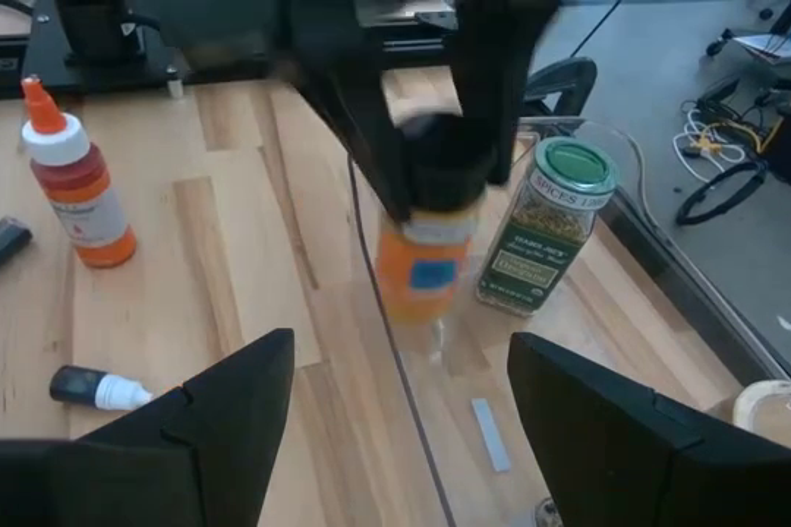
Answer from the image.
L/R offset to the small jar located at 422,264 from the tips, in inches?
0.6 in to the right

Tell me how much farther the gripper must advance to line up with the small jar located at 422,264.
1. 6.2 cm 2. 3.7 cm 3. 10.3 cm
3. 10.3 cm

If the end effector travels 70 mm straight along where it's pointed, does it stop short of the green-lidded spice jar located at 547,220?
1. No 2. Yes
2. Yes

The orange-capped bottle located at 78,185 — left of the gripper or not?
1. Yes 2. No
1. Yes

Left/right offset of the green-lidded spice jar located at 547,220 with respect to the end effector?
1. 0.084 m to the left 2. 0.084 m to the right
2. 0.084 m to the right

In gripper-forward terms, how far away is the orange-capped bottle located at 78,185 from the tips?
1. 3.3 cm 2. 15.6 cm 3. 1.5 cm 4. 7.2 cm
2. 15.6 cm

